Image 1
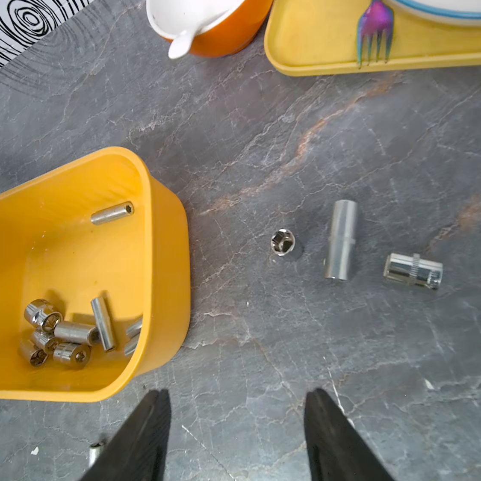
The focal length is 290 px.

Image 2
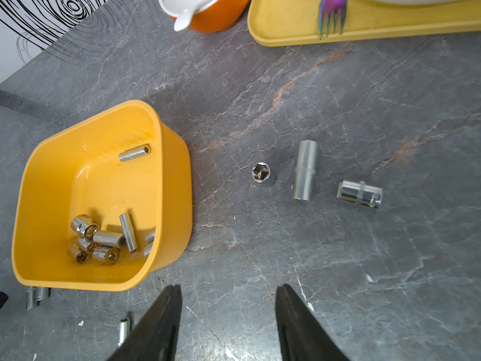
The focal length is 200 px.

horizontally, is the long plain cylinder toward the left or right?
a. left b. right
a
